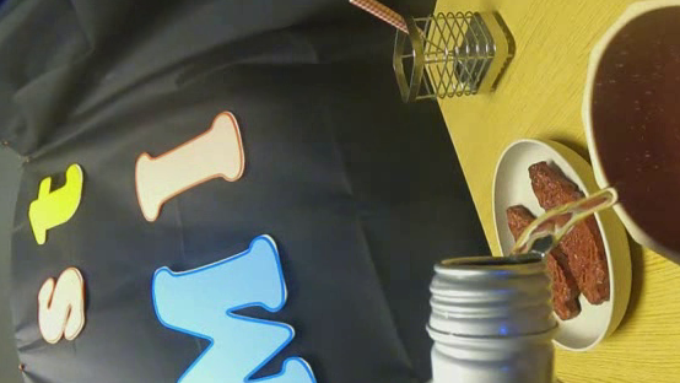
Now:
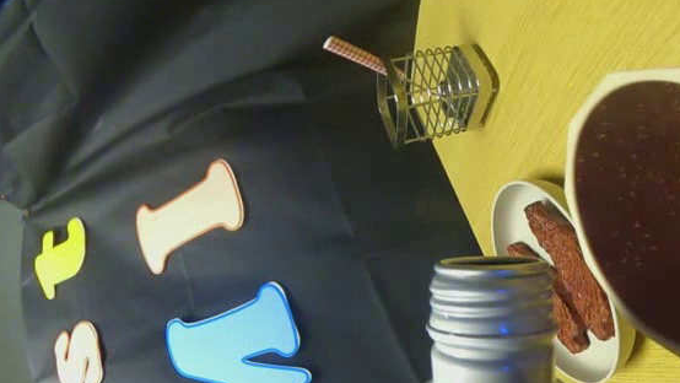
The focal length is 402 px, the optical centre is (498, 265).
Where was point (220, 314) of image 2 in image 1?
[209, 265]
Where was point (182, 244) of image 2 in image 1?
[178, 193]
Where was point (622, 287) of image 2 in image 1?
[631, 207]
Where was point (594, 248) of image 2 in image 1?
[605, 170]
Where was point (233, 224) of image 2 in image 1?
[232, 175]
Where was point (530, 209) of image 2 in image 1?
[534, 168]
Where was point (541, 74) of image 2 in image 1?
[558, 41]
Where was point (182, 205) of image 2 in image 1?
[183, 154]
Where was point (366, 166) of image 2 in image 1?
[371, 127]
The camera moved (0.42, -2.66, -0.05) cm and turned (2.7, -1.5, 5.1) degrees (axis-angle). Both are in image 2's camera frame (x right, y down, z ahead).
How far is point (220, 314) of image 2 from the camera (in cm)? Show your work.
In image 1: (209, 265)
Lens distortion: too large to triangulate
Depth ≈ 56.5 cm
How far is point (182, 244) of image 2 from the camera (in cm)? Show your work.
In image 1: (178, 193)
Lens distortion: too large to triangulate
Depth ≈ 58.9 cm
